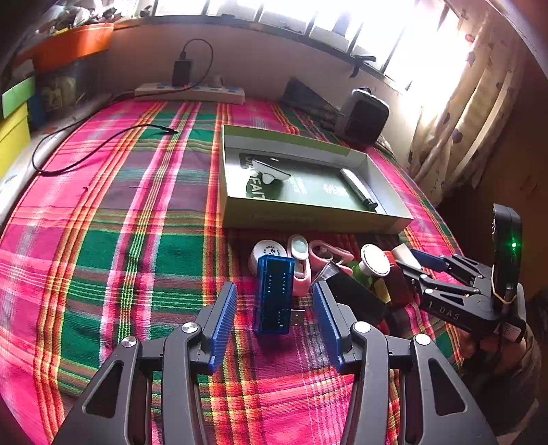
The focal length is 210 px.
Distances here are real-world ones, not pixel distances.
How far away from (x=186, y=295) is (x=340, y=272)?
11.6 centimetres

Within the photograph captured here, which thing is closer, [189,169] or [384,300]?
[384,300]

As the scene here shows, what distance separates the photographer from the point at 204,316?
0.086 meters

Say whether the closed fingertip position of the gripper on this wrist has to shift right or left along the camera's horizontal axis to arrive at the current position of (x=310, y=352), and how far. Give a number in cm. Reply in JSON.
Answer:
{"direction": "right", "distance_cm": 2.7}

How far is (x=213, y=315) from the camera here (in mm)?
87

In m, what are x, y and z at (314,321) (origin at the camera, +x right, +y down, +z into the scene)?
(0.031, 0.069, 0.151)

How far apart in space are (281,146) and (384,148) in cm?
41.1

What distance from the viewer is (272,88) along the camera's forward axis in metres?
0.484

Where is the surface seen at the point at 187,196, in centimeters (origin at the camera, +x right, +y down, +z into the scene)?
(-8.4, -3.5, 19.2)

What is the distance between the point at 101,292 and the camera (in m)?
0.112

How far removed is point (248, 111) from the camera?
0.396 metres

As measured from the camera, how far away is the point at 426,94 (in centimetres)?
47.1

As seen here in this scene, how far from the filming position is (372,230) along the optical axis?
9.29 inches

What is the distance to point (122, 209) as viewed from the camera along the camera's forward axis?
0.524ft

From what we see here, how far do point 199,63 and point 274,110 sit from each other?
242 millimetres

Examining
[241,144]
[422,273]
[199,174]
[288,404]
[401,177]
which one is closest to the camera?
[288,404]

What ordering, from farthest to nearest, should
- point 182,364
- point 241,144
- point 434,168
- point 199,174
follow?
point 434,168, point 241,144, point 199,174, point 182,364

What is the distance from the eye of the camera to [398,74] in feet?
1.565

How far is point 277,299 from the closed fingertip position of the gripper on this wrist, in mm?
9

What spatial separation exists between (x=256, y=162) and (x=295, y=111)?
384 millimetres

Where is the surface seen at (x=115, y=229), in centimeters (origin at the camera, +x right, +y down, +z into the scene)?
(-13.7, -0.3, 14.6)

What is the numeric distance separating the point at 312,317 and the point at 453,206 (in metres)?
0.971

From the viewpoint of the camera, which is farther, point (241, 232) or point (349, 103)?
point (349, 103)

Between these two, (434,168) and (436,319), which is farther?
(434,168)

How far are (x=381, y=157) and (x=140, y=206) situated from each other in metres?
0.535

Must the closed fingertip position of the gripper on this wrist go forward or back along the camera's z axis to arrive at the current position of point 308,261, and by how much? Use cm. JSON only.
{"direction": "forward", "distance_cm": 3.2}

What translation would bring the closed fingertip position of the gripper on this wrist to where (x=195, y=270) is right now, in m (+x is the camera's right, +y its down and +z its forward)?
(-0.059, -0.006, 0.019)
